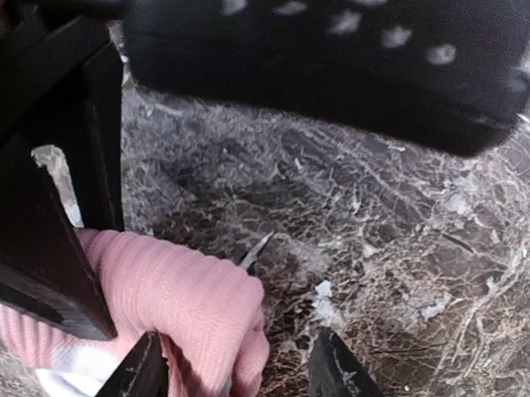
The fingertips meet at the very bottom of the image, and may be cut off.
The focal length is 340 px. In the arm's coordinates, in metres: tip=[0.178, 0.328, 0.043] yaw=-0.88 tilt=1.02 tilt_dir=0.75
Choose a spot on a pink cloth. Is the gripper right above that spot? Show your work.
Pink cloth: pixel (175, 291)
Going straight down, the gripper lands at: (237, 390)
Error right in the image ~ -0.014 m
Error up in the image ~ 0.024 m
Image right, in the arm's axes = (cos(yaw), sin(yaw)) = (cos(-0.88), sin(-0.88)) = (0.637, -0.771)
Image up, in the arm's axes = (-sin(yaw), cos(yaw)) = (0.771, 0.637)
Move = error right * image right + error up * image up = -0.014 * (0.637, -0.771) + 0.024 * (0.771, 0.637) = (0.010, 0.026) m
Goal = tip + move = (0.178, 0.328) + (0.010, 0.026) = (0.188, 0.354) m
Length of the move = sqrt(0.010**2 + 0.026**2) = 0.028 m
Lined up (within 0.02 m)? 0.028 >= 0.02, so no
